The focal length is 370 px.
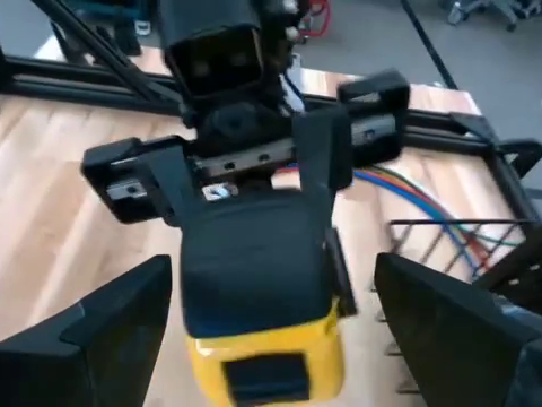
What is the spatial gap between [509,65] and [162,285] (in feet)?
11.50

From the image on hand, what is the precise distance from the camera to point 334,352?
107mm

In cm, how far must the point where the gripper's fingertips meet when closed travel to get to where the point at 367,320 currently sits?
29.4

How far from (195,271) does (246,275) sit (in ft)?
0.05

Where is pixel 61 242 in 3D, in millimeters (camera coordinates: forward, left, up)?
(362, 218, -41)

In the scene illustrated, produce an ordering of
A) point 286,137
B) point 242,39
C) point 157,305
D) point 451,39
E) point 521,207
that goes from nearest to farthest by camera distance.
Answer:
point 157,305 < point 242,39 < point 286,137 < point 521,207 < point 451,39

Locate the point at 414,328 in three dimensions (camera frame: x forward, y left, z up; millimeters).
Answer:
(87, -33, -29)

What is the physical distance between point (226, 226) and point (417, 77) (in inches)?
108.23

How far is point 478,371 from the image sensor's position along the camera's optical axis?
0.07 metres

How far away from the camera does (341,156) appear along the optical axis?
0.18 metres

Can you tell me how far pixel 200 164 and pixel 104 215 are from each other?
25.3 cm

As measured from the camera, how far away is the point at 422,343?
0.09 metres

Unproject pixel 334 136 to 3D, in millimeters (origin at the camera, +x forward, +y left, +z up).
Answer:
(176, -30, 32)

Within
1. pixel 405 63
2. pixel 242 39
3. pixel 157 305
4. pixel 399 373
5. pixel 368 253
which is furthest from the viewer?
pixel 405 63

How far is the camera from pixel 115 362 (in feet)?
0.22

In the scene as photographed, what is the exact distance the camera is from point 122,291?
0.249 ft

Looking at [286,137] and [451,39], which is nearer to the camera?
[286,137]

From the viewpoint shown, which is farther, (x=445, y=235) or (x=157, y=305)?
(x=445, y=235)

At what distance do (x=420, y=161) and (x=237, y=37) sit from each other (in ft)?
1.50

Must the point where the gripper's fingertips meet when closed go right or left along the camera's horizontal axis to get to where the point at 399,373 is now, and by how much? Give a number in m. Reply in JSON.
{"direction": "right", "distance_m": 0.115}

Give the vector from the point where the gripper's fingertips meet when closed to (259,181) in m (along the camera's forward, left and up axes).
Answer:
(0.097, 0.008, 0.031)

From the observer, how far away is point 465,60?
2832mm

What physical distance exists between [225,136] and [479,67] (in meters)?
3.17

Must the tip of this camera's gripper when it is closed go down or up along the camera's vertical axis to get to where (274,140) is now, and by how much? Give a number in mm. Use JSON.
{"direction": "up", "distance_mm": 52}

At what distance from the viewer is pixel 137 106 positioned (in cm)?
51.1

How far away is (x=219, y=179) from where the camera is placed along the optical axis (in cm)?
19.9

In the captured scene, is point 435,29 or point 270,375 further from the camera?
point 435,29
